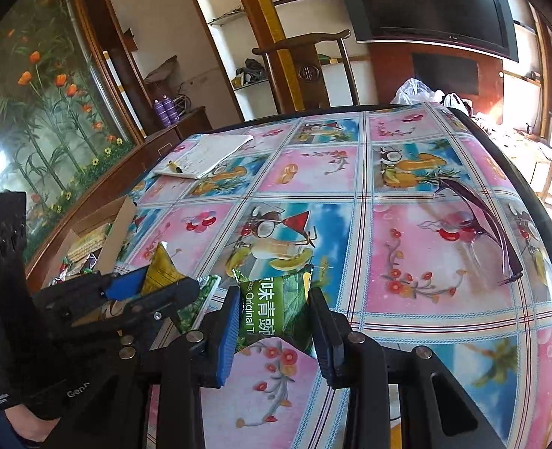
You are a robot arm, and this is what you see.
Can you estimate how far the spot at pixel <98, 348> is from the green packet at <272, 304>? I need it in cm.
9.0
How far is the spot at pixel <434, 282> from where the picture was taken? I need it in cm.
14.6
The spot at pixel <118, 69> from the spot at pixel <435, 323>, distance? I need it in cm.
196.3
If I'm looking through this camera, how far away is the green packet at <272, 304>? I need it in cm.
10.5
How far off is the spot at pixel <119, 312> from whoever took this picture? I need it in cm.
21.6
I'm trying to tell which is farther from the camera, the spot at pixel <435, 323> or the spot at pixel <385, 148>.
spot at pixel <385, 148>
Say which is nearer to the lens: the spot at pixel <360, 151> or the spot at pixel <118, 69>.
spot at pixel <360, 151>
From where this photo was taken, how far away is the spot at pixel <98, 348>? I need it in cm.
7.2
